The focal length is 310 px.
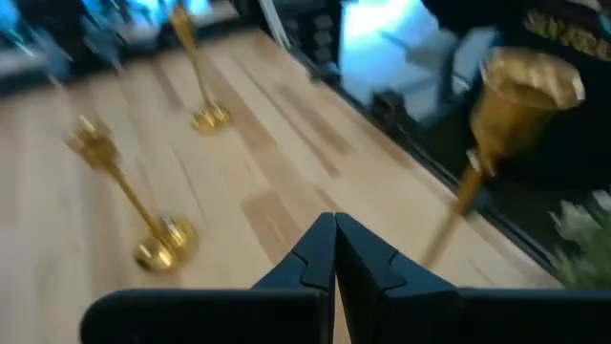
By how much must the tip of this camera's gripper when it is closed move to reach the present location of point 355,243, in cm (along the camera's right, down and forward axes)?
(0.2, -0.2, -3.0)

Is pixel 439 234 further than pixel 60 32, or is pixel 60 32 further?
pixel 60 32

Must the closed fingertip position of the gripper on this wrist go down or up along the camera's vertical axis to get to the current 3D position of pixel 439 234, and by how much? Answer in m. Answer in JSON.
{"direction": "down", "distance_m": 0.049}

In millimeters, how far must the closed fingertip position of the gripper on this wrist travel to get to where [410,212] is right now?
291

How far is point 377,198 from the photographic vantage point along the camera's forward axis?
0.392 m

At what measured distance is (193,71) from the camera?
0.623 meters

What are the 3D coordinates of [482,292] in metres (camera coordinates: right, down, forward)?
(0.020, 0.013, 0.035)

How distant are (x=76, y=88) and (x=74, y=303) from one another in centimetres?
46.2

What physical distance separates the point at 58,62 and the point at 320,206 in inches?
23.45

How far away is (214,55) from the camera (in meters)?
0.664

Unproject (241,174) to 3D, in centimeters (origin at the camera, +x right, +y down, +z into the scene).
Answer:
(-9.2, -0.1, 42.8)

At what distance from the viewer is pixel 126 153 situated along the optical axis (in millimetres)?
466

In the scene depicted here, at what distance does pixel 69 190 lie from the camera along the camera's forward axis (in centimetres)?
41.9

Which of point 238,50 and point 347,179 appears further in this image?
point 238,50

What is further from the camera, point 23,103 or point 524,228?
point 23,103

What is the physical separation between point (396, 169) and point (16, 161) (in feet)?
1.843

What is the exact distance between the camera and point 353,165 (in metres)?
0.431

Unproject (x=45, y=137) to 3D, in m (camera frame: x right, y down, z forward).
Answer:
(-0.428, -0.062, 0.500)

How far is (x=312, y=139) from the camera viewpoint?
1.548ft

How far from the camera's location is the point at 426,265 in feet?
1.081

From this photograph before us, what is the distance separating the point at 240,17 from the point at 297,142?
0.452m

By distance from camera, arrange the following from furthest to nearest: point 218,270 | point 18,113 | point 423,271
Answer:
point 18,113, point 218,270, point 423,271

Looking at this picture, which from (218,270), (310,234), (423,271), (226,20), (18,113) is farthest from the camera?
(226,20)

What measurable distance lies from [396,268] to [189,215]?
14.22 inches

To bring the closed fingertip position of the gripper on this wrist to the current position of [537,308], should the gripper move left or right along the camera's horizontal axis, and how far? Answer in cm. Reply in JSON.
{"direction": "right", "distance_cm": 1.6}

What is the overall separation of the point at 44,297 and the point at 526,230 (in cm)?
53.3

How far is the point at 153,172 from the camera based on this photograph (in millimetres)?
437
